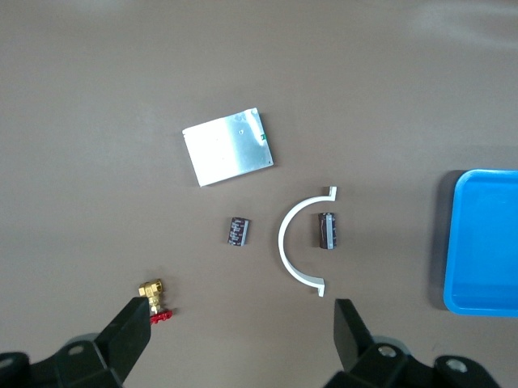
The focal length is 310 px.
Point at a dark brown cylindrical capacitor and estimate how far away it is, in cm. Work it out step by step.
Pixel: (326, 218)
Edges: (326, 212), (328, 248)
Span in the image = sqrt((328 - 326)**2 + (248 - 212)**2) = 36 px
Physical span ~ 6.3 cm
Distance from the camera = focal length * physical span / span in the image = 310 * 6.3 / 36 = 54.2 cm
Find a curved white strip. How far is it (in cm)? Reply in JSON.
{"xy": [313, 282], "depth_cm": 56.4}
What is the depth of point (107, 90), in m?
0.554
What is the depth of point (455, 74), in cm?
55.0
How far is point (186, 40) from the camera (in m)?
0.546
